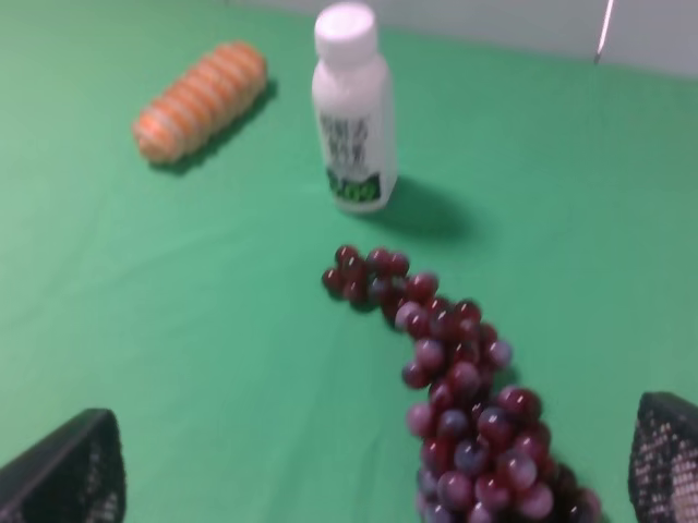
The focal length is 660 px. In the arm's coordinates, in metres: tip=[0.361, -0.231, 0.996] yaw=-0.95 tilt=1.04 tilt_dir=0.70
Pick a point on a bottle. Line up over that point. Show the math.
Bottle: at (352, 84)
Where the gripper would land: below the image
Gap right in the image ≈ -0.020 m
Gap up in the image ≈ 0.302 m
Image right, in the arm's axes = (cos(yaw), sin(yaw)) = (cos(-0.95), sin(-0.95)) = (0.582, -0.813)
Image up, in the arm's axes = (-sin(yaw), cos(yaw)) = (0.813, 0.582)
Move = gap right × image right + gap up × image up = -0.020 × (0.582, -0.813) + 0.302 × (0.813, 0.582) = (0.234, 0.192) m
New position = tip + move = (0.361, -0.231) + (0.234, 0.192) = (0.595, -0.039) m
Distance to move = √(0.234² + 0.192²) = 0.303 m
Lined up already (within 0.02 m)? 0.303 ≥ 0.02, so no
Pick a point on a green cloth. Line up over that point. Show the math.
Green cloth: at (164, 300)
Where the gripper would land: below the image
Gap right in the image ≈ -0.176 m
Gap up in the image ≈ 0.224 m
Image right, in the arm's axes = (cos(yaw), sin(yaw)) = (cos(-0.95), sin(-0.95)) = (0.582, -0.813)
Image up, in the arm's axes = (-sin(yaw), cos(yaw)) = (0.813, 0.582)
Move = gap right × image right + gap up × image up = -0.176 × (0.582, -0.813) + 0.224 × (0.813, 0.582) = (0.080, 0.273) m
New position = tip + move = (0.361, -0.231) + (0.080, 0.273) = (0.441, 0.042) m
Distance to move = √(0.080² + 0.273²) = 0.284 m
Lined up already (within 0.02 m)? 0.284 ≥ 0.02, so no
